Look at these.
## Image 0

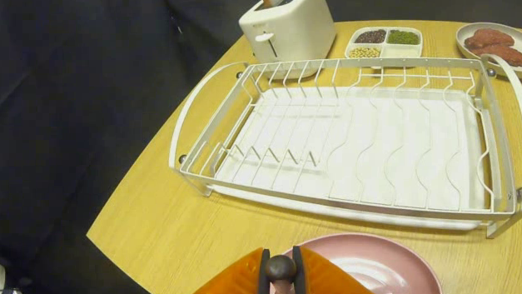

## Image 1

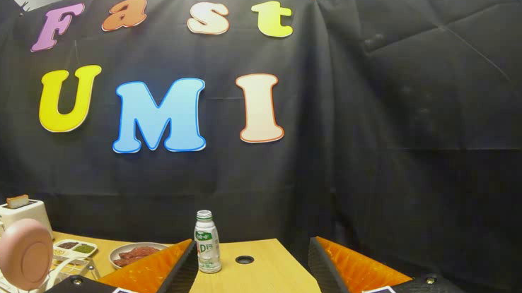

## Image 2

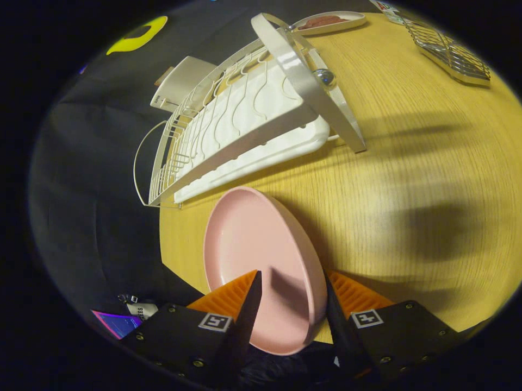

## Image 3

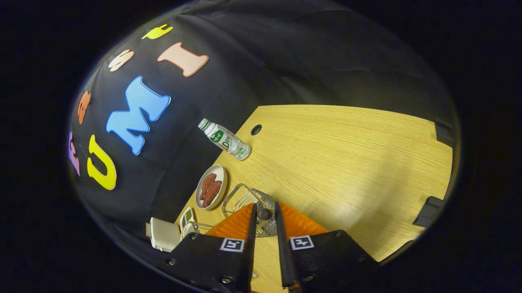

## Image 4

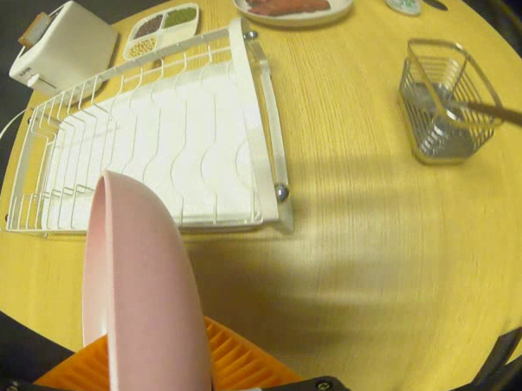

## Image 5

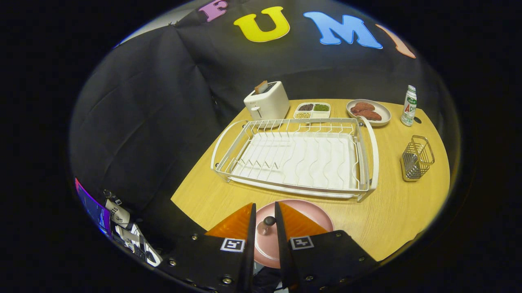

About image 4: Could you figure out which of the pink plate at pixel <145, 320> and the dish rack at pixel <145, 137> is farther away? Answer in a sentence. Comparing how far the pink plate at pixel <145, 320> and the dish rack at pixel <145, 137> are from the camera, the farther is the dish rack.
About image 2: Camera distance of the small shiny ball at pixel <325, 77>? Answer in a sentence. The z-distance from the camera to the small shiny ball at pixel <325, 77> is 70 millimetres.
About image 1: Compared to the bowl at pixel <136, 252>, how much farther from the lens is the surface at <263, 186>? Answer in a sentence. Behind the bowl at pixel <136, 252>, at a greater camera distance, sits the surface at <263, 186>, by 318 millimetres.
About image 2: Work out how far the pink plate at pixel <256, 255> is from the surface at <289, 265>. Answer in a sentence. The straight-line distance between the pink plate at pixel <256, 255> and the surface at <289, 265> is 47 millimetres.
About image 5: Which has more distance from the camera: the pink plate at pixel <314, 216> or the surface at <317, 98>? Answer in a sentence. Depth comparison of the surface at <317, 98> and the pink plate at pixel <314, 216>: the farther is the surface at <317, 98>.
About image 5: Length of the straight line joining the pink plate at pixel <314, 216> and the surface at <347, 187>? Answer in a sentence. The estimated distance from the surface at <347, 187> to the pink plate at pixel <314, 216> is 107 millimetres.
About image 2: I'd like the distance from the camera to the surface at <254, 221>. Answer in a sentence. Seen from the camera, the surface at <254, 221> lies at a depth of 184 millimetres.
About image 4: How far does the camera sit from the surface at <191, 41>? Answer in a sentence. The z-distance from the camera to the surface at <191, 41> is 292 millimetres.
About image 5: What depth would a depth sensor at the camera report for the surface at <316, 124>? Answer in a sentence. Relative to the camera, the surface at <316, 124> sits at a depth of 472 millimetres.
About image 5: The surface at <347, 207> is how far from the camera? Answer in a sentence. The range from the camera to the surface at <347, 207> is 225 millimetres.
